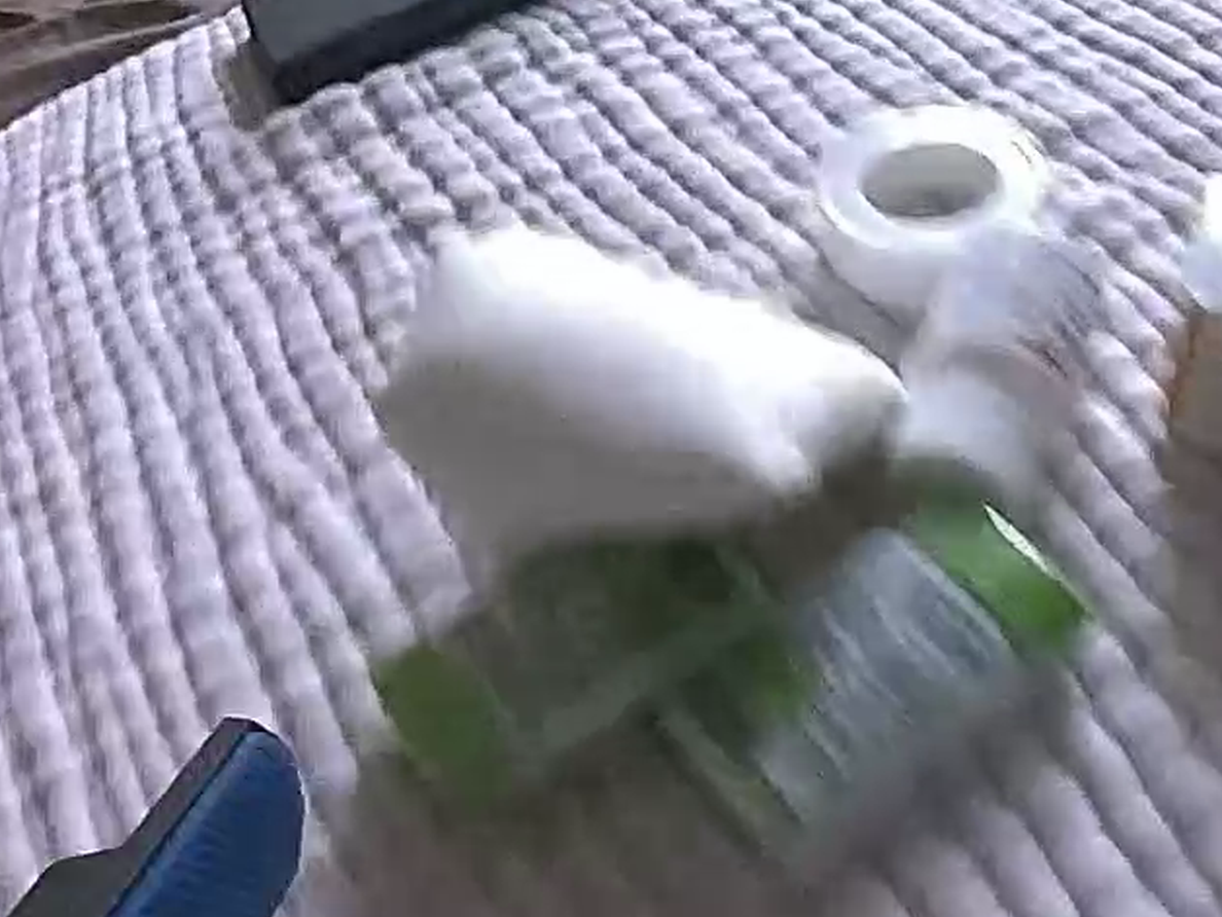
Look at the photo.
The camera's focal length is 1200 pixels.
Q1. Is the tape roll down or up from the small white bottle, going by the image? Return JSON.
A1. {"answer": "up"}

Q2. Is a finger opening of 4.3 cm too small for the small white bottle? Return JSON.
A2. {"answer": false}

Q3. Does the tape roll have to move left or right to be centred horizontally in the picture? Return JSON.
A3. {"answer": "left"}

